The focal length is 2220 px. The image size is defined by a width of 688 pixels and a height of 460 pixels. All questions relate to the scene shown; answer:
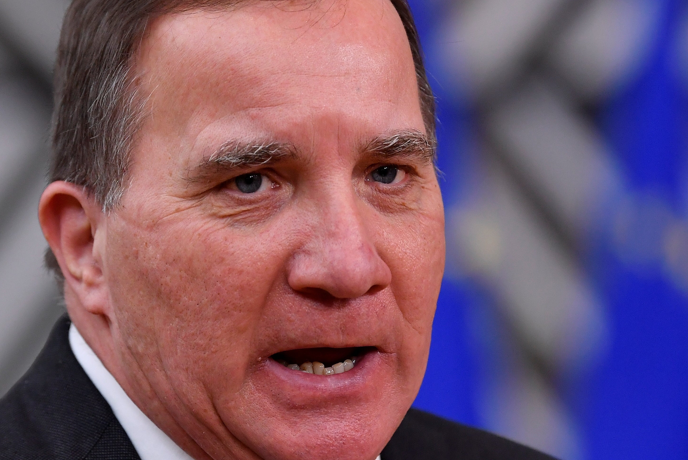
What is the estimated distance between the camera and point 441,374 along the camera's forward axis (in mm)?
7368

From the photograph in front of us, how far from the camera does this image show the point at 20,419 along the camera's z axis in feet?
10.1

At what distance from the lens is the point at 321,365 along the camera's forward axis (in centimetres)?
279

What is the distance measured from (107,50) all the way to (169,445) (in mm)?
529

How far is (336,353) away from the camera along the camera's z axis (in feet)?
9.27

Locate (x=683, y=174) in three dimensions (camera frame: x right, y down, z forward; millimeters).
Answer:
(1202, -196, 7852)

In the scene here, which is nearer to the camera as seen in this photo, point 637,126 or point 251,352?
point 251,352

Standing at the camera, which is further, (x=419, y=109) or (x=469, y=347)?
(x=469, y=347)

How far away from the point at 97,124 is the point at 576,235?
19.4 feet

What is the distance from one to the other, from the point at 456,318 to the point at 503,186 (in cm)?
142

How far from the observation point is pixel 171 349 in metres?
2.78

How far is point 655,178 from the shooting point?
7810 millimetres

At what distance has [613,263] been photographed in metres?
7.79

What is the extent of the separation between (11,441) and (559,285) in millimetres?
5865

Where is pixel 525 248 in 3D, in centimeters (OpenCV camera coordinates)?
(71, 7, 873)

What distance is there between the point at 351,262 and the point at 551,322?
6076 mm

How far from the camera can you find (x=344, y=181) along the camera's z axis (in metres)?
2.72

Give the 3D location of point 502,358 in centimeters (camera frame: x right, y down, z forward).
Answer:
(61, 49, 858)

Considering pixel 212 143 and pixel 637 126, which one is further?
pixel 637 126

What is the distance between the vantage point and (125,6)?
2.92 metres

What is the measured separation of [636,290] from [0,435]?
4.94 m
